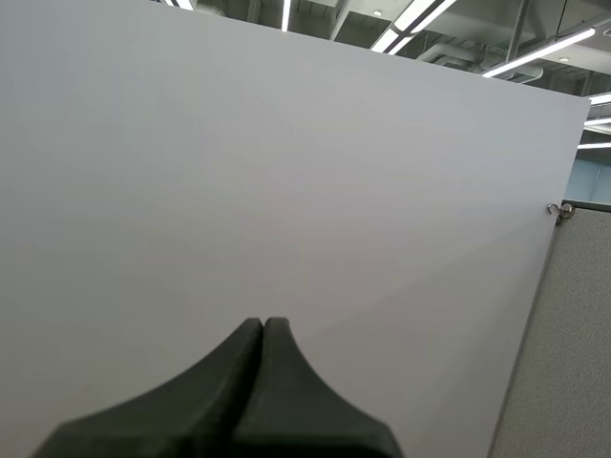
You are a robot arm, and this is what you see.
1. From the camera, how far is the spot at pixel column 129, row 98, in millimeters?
450 mm
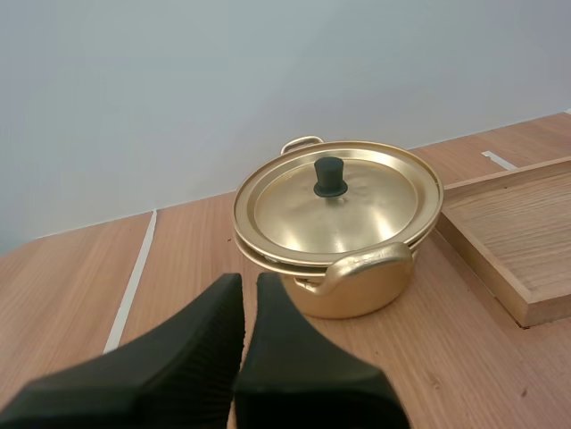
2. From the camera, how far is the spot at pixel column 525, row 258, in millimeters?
281 mm
